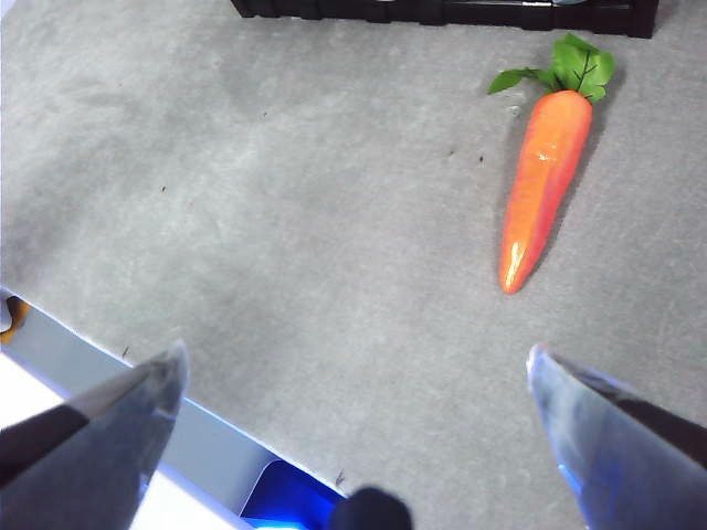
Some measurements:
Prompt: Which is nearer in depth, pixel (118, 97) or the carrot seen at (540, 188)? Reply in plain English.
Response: Measured from the camera, the closer of pixel (118, 97) and the carrot seen at (540, 188) is the carrot seen at (540, 188).

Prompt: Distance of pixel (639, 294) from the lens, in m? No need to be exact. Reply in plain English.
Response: The depth of pixel (639, 294) is 0.30 m.

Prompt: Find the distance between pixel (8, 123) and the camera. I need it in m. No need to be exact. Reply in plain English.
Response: From the lens, pixel (8, 123) is about 0.61 m away.

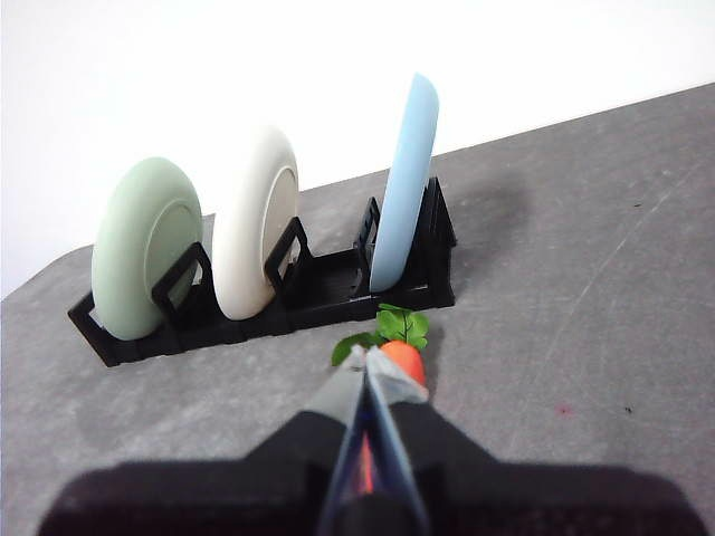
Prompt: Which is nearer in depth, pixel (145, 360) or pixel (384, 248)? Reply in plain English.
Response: Measured from the camera, the closer of pixel (145, 360) and pixel (384, 248) is pixel (384, 248).

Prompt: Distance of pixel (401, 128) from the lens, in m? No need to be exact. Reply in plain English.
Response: The depth of pixel (401, 128) is 0.38 m.

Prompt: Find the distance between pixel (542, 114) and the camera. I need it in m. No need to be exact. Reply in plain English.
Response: From the lens, pixel (542, 114) is about 0.72 m away.

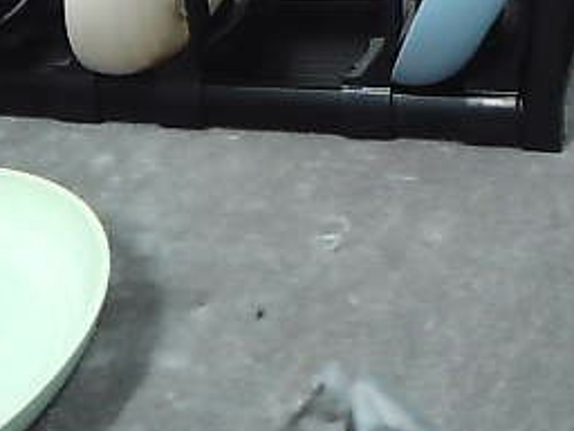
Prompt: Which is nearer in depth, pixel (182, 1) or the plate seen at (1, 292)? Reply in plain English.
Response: Measured from the camera, the closer of pixel (182, 1) and the plate seen at (1, 292) is the plate seen at (1, 292).

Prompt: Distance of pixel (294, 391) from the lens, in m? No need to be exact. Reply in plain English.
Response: The depth of pixel (294, 391) is 0.31 m.

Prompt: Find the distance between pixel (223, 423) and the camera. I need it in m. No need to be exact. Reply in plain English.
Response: From the lens, pixel (223, 423) is about 0.31 m away.

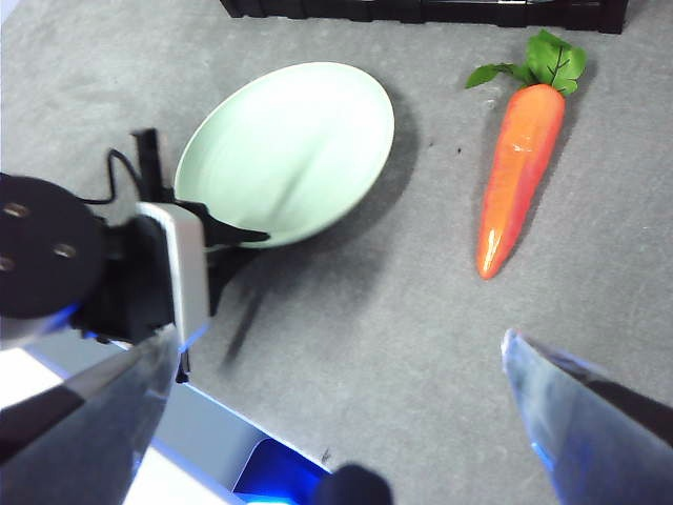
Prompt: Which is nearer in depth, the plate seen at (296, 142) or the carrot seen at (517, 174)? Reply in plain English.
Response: Measured from the camera, the closer of the plate seen at (296, 142) and the carrot seen at (517, 174) is the carrot.

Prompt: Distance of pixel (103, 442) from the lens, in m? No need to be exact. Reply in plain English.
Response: The depth of pixel (103, 442) is 0.10 m.

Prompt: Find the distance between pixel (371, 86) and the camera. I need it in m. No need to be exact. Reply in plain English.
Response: From the lens, pixel (371, 86) is about 0.40 m away.

